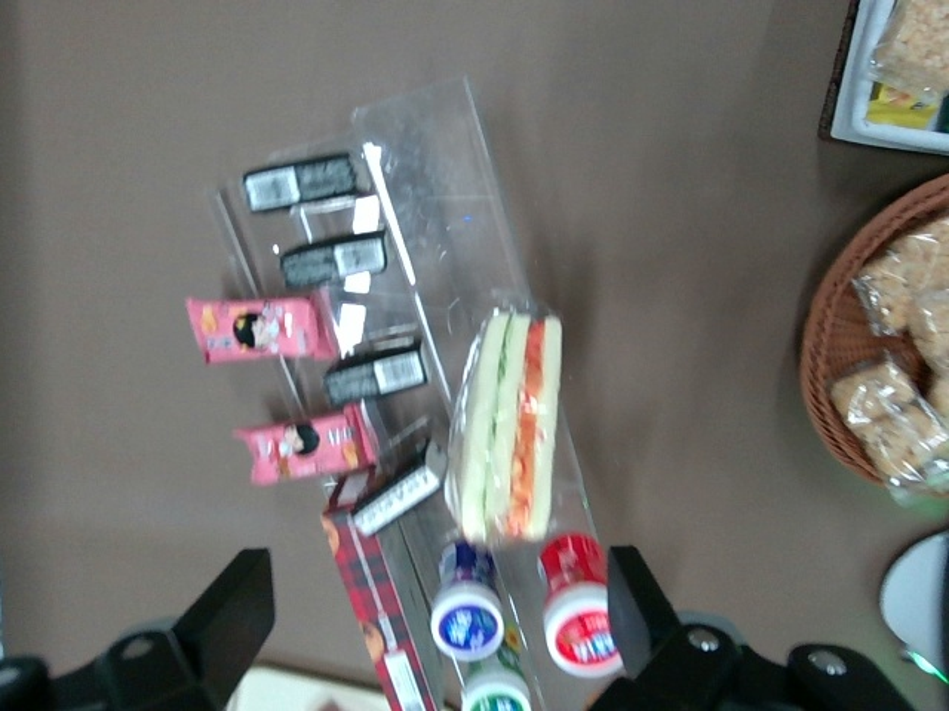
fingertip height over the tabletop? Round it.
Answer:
approx. 39 cm
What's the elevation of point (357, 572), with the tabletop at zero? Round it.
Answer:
approx. 11 cm
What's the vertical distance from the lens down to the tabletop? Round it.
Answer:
approx. 53 cm
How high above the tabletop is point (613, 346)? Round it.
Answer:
approx. 0 cm
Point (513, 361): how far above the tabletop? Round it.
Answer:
approx. 18 cm
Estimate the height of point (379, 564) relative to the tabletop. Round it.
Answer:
approx. 11 cm
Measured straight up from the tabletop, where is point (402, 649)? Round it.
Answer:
approx. 11 cm
